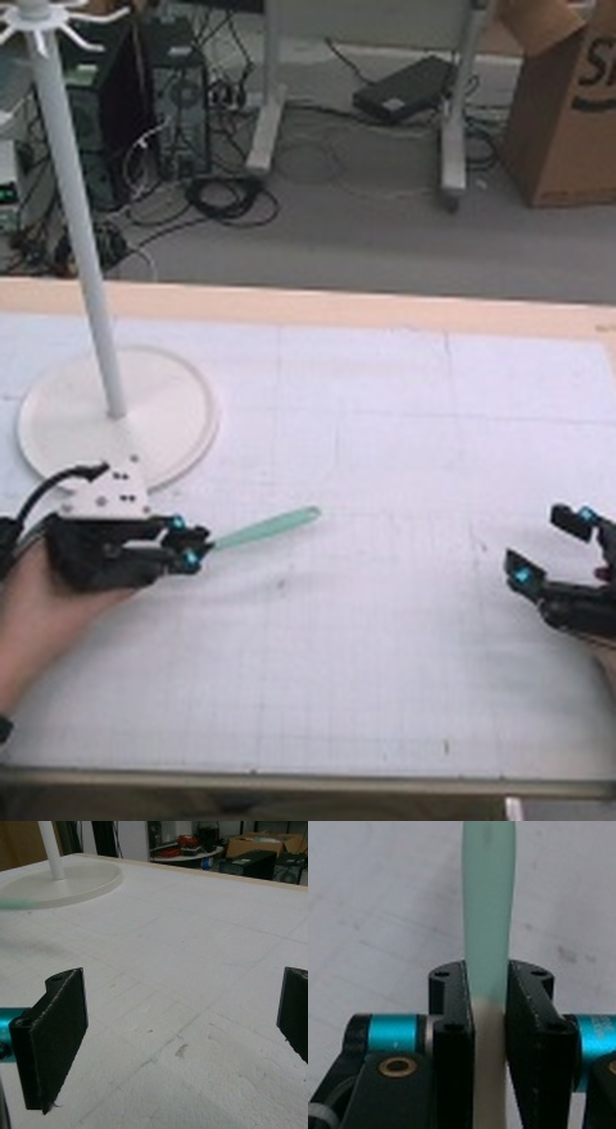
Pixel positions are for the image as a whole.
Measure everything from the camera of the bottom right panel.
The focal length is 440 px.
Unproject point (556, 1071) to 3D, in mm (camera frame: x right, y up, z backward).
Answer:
(16, -17, -76)

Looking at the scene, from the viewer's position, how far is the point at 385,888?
204 millimetres

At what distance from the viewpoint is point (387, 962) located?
17.7 centimetres

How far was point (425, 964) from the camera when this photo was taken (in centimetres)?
17.7

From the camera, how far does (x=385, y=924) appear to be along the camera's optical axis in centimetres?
18.9

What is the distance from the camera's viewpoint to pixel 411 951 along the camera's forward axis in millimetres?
181

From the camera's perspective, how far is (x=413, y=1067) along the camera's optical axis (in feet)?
0.22

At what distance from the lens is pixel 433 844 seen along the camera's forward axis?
22.7cm

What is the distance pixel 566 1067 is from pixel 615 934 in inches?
5.20

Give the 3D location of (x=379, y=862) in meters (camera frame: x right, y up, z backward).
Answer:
(-0.041, 0.056, -0.215)

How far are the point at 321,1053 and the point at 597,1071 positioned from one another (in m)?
0.11

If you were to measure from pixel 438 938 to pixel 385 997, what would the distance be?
0.04 m

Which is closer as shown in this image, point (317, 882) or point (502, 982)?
point (502, 982)

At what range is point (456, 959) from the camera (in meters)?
0.18

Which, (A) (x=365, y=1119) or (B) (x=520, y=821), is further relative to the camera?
(B) (x=520, y=821)

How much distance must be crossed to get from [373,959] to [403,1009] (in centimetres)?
2.8

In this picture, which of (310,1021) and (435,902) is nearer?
(310,1021)
